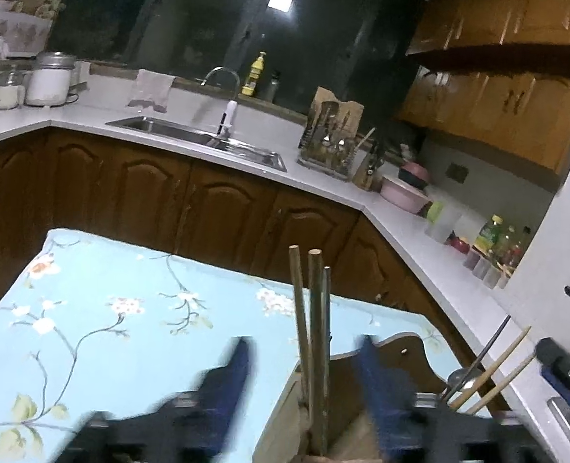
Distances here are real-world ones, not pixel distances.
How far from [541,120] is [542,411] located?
0.89 metres

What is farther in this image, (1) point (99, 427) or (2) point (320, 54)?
(2) point (320, 54)

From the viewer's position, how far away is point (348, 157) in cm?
154.0

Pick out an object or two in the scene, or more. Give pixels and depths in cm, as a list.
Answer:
- slatted brown wooden utensil holder (337, 440): 22.0 cm

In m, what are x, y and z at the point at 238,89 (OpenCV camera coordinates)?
(-0.245, -0.747, 1.450)

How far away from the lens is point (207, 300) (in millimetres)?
431

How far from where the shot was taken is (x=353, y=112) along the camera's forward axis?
4.900 feet

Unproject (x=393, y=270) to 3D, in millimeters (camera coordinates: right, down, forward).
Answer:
(343, 118, 908)

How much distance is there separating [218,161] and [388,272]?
73.0 cm

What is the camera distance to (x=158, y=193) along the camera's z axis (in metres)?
1.14

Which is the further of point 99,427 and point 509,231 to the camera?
point 509,231

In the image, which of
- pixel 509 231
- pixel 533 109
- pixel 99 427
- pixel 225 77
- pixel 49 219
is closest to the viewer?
pixel 99 427

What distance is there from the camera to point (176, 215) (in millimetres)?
1186

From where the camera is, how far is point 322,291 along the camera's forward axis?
0.391 feet

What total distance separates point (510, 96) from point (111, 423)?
1.33m

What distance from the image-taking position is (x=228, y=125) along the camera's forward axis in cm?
145.2

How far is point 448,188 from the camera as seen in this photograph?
150.5cm

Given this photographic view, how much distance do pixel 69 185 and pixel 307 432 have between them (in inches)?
53.53
